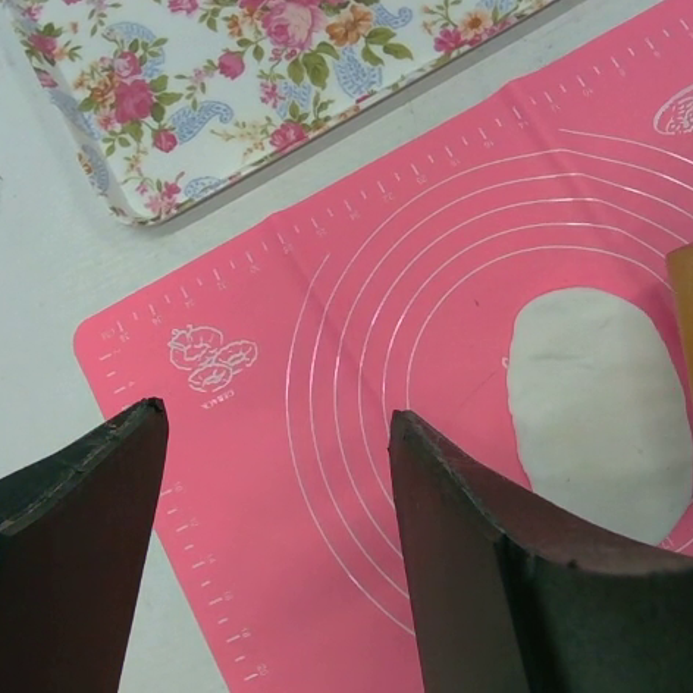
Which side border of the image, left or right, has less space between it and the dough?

Right

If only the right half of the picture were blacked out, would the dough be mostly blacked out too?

Yes

